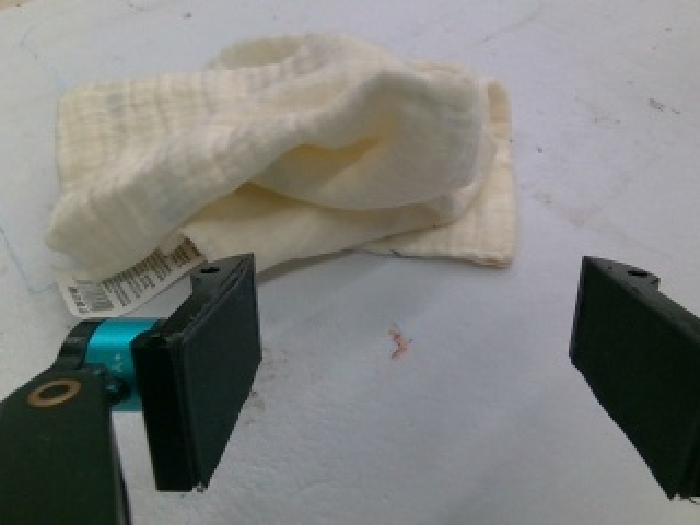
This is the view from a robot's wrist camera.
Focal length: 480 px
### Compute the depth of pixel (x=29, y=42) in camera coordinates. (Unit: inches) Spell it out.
Twelve inches

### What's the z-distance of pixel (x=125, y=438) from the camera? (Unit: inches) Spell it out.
Five inches

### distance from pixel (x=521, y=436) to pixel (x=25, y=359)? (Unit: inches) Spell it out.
Six inches

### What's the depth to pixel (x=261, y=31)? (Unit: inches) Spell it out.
Twelve inches

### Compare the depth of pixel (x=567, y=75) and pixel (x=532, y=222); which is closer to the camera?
Pixel (x=532, y=222)

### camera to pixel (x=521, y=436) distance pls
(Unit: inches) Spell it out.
Five inches

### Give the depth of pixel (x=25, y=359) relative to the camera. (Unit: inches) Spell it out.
Six inches

